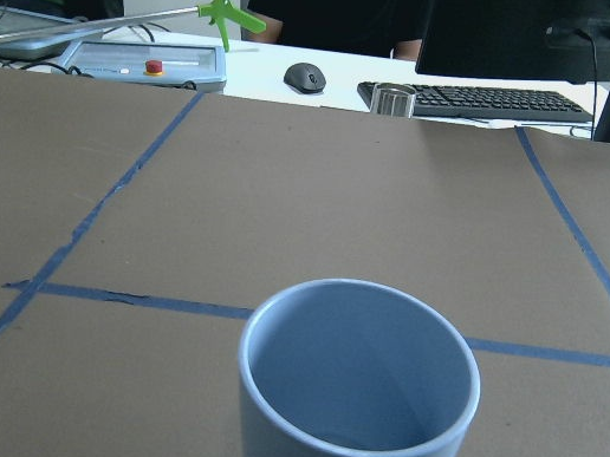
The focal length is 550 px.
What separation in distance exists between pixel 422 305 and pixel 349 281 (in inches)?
1.13

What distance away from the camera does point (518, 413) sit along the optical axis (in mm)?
297

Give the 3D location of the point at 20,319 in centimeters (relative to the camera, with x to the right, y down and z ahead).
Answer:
(-16.8, 5.4, 32.6)

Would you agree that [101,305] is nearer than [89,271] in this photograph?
Yes

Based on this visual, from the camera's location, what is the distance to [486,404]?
0.301 m

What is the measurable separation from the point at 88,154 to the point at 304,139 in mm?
220

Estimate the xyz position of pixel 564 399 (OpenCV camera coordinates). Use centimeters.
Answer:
(14.8, 9.8, 31.0)

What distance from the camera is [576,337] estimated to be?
0.357m

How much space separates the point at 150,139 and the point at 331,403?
401mm

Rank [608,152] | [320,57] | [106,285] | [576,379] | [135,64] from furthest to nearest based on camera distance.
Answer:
[320,57] > [135,64] > [608,152] > [106,285] > [576,379]

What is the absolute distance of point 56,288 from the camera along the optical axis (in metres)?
0.353

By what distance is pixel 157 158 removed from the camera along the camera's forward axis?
525 millimetres

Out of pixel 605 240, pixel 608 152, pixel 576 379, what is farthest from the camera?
pixel 608 152

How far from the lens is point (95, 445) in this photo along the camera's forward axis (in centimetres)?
25.9

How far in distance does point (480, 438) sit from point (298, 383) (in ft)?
0.385

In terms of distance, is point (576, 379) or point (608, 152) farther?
point (608, 152)

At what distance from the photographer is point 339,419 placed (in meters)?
0.241

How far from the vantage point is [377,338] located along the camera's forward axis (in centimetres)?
21.6

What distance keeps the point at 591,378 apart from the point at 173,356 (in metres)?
0.248

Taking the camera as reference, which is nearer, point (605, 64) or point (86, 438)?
point (86, 438)

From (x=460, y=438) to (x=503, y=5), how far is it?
2.201 ft

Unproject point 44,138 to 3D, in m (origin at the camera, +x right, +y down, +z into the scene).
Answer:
(-0.256, -0.088, 0.540)

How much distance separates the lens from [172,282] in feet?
1.207
